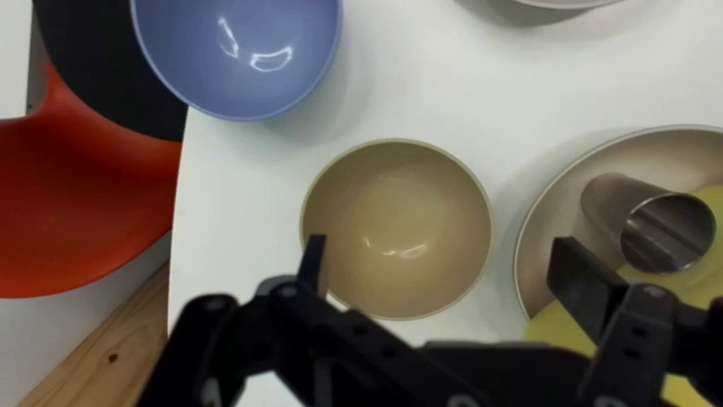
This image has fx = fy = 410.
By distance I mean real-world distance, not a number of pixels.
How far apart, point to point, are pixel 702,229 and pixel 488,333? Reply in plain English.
21.0 cm
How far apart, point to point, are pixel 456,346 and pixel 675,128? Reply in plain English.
30.4 cm
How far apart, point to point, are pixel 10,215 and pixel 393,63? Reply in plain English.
52.0 cm
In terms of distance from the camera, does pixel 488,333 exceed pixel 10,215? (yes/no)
No
